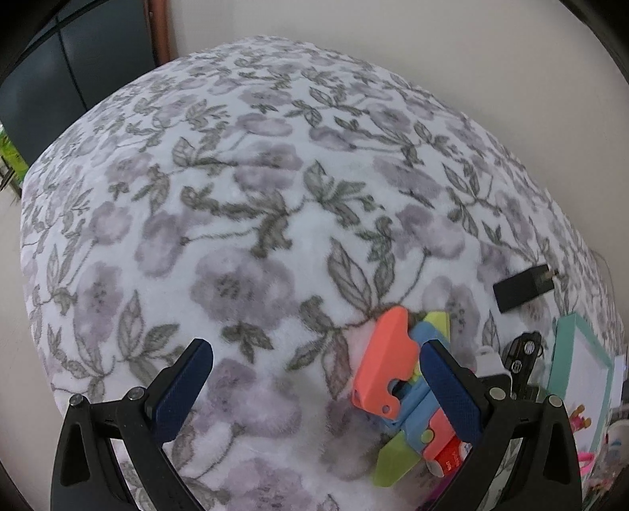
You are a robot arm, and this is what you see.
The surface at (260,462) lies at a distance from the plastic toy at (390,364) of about 106 mm.
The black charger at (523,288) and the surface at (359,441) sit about 180 mm from each other.
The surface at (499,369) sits 113 mm from the camera.
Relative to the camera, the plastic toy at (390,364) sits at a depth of 132 mm.
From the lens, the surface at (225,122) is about 245 mm away.
